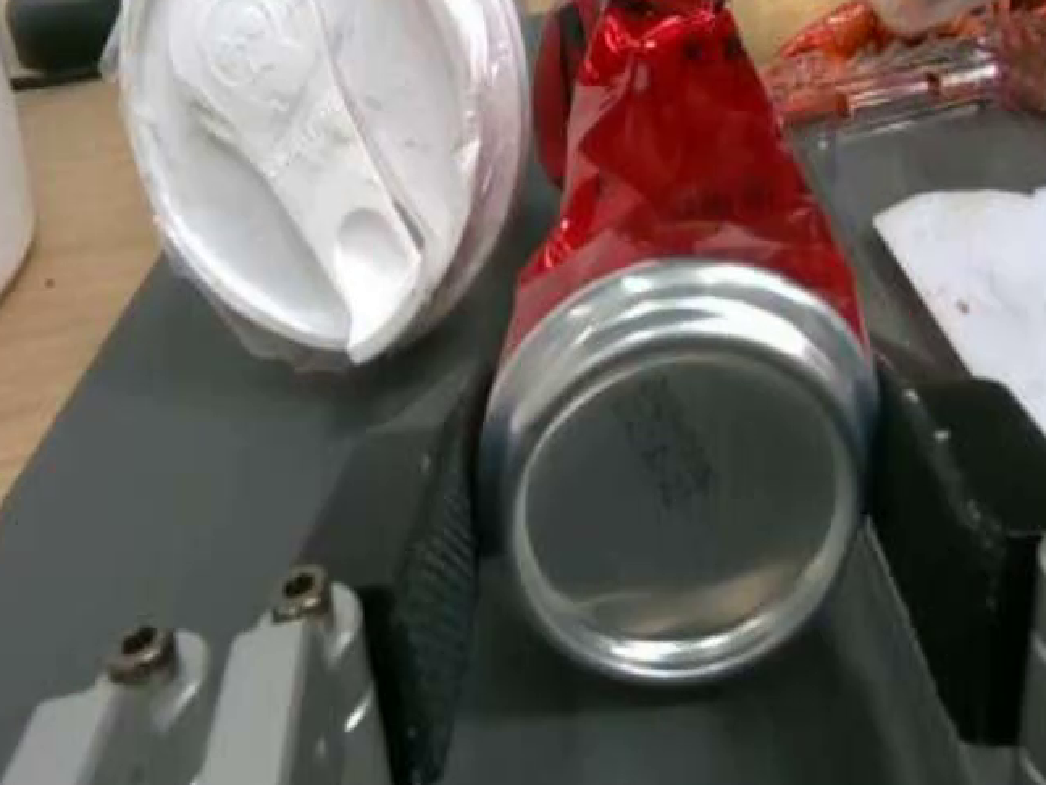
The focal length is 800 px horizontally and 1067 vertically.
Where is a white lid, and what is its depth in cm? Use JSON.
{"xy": [322, 50], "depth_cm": 15.8}
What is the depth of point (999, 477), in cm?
8.8
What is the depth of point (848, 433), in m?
0.102
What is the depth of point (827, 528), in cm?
10.8
